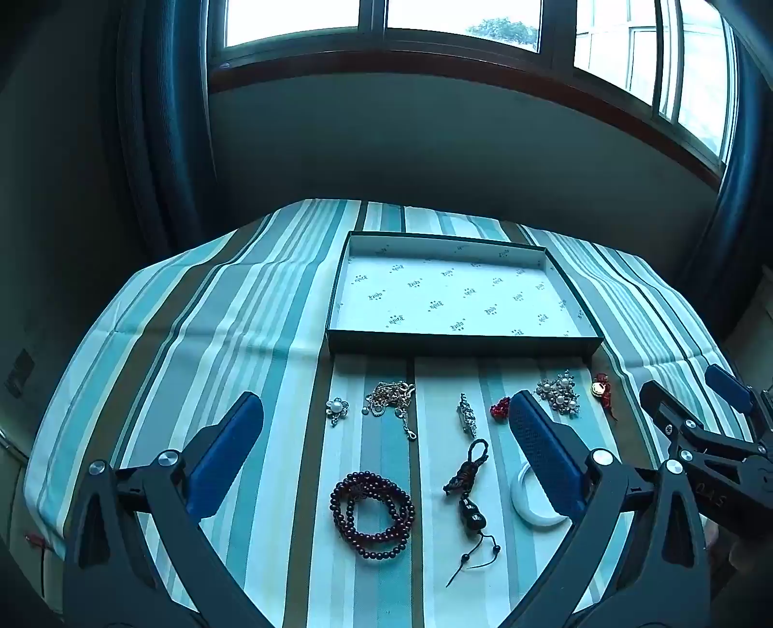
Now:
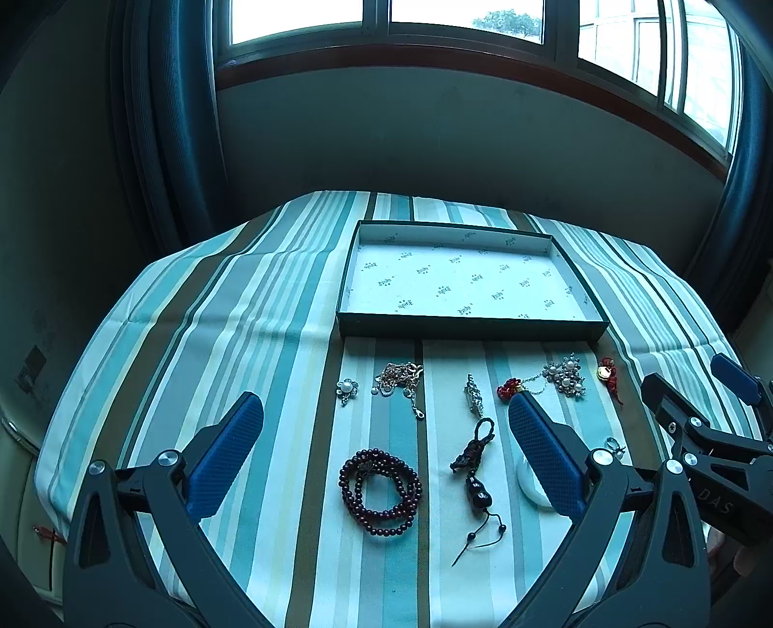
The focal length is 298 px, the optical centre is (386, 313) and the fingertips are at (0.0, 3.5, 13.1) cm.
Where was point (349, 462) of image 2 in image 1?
[340, 485]
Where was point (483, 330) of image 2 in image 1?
[476, 347]
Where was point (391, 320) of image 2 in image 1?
[382, 337]
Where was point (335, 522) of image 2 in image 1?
[327, 545]
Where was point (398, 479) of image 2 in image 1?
[390, 503]
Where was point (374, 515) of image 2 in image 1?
[367, 538]
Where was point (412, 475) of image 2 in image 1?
[405, 497]
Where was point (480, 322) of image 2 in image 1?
[473, 340]
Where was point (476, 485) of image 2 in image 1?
[469, 507]
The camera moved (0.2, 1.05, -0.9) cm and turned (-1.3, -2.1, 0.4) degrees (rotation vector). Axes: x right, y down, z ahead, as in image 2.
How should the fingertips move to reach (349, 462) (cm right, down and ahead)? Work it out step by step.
Same point in image 1: (340, 485)
Lens distortion: too large to triangulate
Depth ≈ 21.2 cm
Right of the camera ≈ -3.0 cm
Down from the camera ≈ 11.7 cm
From the fingertips = (right, down, depth) - fingertips = (-3.0, 11.7, 21.2) - (0.0, 3.5, 13.1) = (-3.0, 8.2, 8.1) cm
Between the fingers? no
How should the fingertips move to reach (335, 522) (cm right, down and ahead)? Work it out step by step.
Same point in image 1: (327, 545)
Lens distortion: too large to triangulate
Depth ≈ 18.5 cm
Right of the camera ≈ -3.9 cm
Down from the camera ≈ 16.1 cm
From the fingertips = (right, down, depth) - fingertips = (-3.9, 16.1, 18.5) - (0.0, 3.5, 13.1) = (-3.9, 12.6, 5.4) cm
Between the fingers? no
